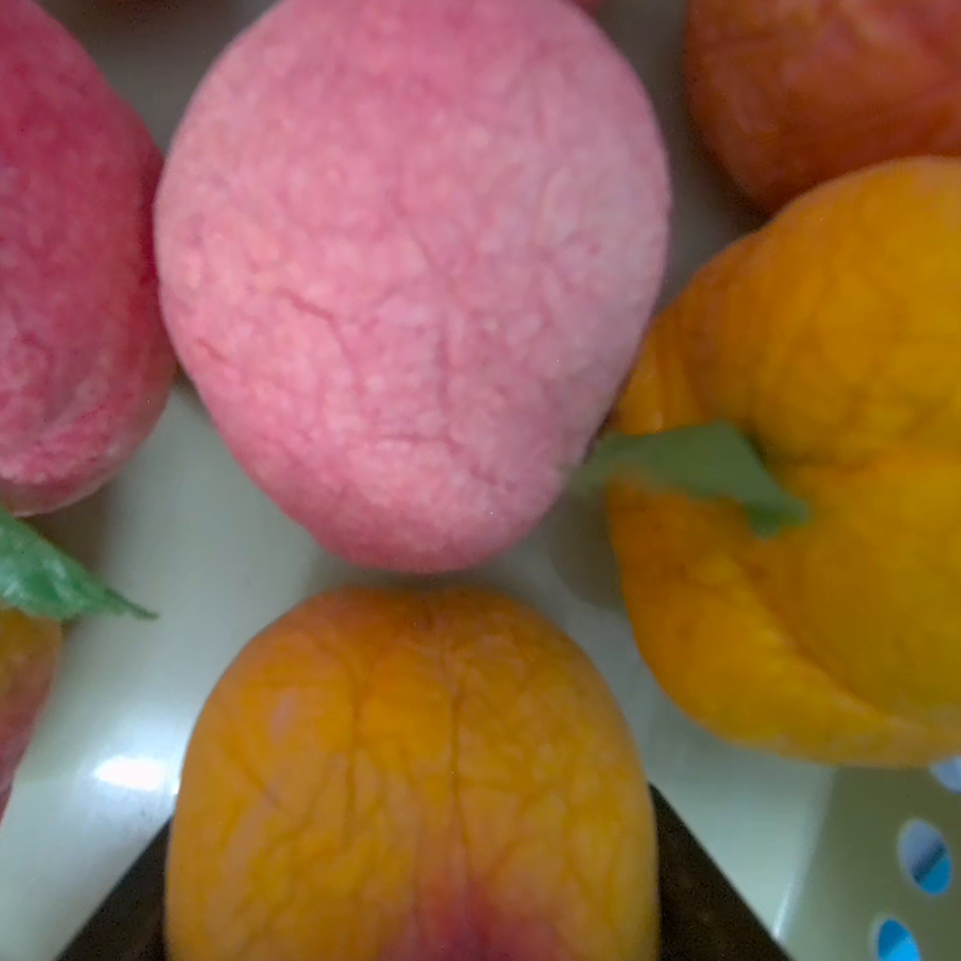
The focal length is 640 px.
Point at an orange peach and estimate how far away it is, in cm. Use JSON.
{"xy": [402, 788], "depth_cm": 6.2}
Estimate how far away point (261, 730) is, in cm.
6.7
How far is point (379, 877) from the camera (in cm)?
5.8
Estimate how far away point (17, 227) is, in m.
0.06
